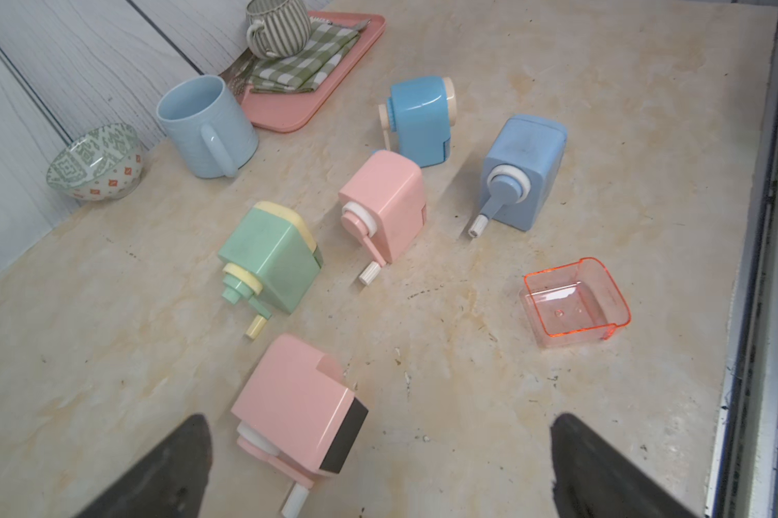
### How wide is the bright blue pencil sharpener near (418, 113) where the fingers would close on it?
Roughly 77 mm

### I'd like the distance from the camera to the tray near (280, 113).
Roughly 503 mm

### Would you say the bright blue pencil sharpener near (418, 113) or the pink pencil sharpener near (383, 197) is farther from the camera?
The bright blue pencil sharpener

